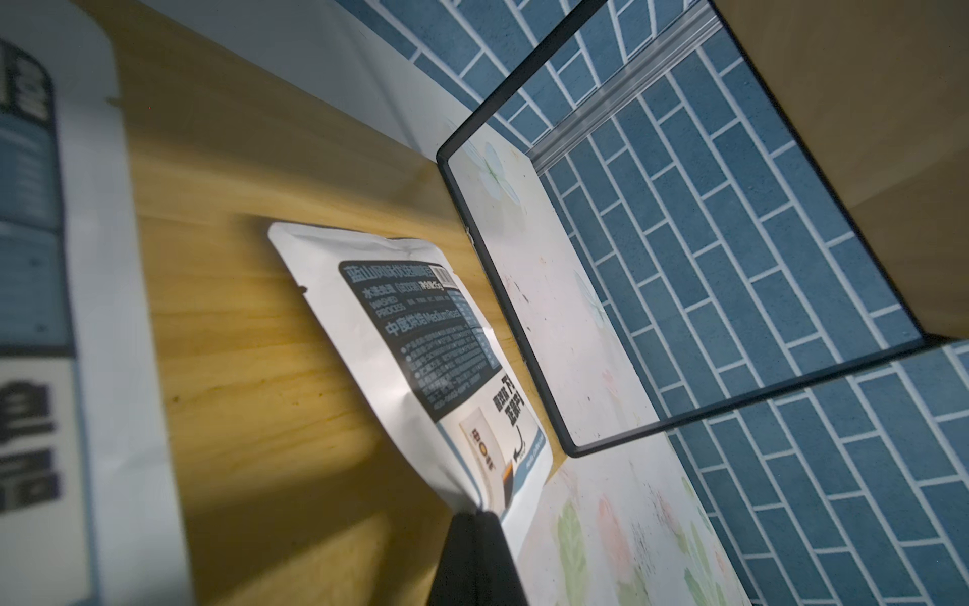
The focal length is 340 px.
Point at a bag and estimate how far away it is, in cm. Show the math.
Location: (398, 314)
Edge pixels: (347, 230), (528, 525)
Apparent span = sqrt((528 - 347)**2 + (525 - 230)**2) = 346 px
Real span ~ 11.1 cm
Distance = focal length * real span / apparent span = 340 * 11.1 / 346 = 10.9 cm
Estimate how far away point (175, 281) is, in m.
0.079
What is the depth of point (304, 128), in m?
0.149
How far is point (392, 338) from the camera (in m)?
0.097
